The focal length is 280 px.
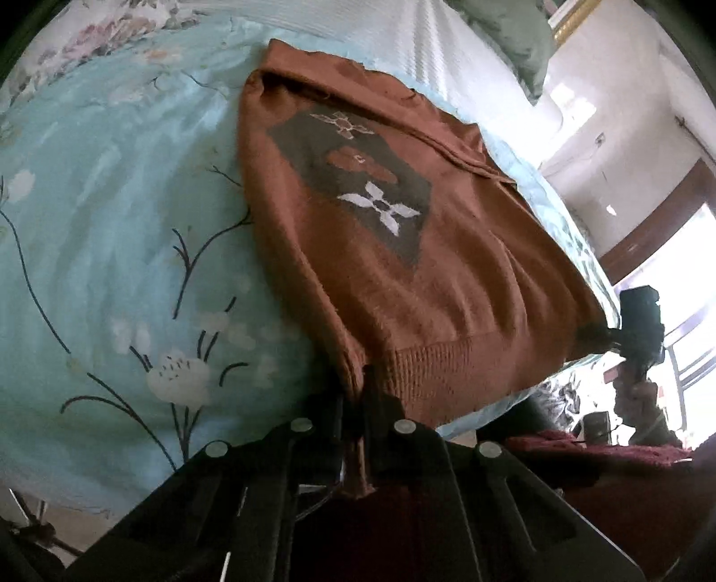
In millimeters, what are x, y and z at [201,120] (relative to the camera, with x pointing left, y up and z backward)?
(119, 142, -159)

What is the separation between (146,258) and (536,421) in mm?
572

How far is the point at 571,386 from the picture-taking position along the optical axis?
90.9 cm

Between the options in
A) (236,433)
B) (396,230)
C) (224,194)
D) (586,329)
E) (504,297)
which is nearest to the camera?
(236,433)

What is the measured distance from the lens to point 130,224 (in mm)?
97

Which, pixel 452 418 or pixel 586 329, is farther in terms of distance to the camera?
pixel 586 329

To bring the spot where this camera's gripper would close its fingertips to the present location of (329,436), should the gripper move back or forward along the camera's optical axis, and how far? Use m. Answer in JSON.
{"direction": "back", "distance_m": 0.054}

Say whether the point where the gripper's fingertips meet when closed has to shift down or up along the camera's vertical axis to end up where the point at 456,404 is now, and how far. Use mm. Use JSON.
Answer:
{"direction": "down", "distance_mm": 28}

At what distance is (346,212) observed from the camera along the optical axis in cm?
16.2

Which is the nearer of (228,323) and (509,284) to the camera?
(228,323)

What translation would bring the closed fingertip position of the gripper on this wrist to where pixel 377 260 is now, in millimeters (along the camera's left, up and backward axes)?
(-14, 58, -23)

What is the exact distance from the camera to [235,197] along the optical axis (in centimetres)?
13.7

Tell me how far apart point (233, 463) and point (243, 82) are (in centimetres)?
34.2

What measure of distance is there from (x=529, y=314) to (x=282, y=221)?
246mm

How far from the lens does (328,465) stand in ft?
0.220

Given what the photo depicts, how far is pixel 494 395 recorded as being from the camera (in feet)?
0.578

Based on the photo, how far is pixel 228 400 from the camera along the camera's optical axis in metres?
0.091

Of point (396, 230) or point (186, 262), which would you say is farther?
point (396, 230)

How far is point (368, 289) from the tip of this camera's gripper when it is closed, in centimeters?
4.3

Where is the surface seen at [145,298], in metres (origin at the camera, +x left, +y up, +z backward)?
(0.083, 0.001, -0.088)

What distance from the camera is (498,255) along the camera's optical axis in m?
0.222

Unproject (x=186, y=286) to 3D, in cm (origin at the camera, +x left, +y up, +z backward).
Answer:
(6.9, 0.6, -10.0)

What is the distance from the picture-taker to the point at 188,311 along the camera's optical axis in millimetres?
97

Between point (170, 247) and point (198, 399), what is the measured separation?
6.8 cm

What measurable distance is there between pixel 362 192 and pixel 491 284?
5.02 inches

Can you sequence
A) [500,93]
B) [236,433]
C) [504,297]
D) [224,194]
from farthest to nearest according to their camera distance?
[500,93]
[504,297]
[224,194]
[236,433]
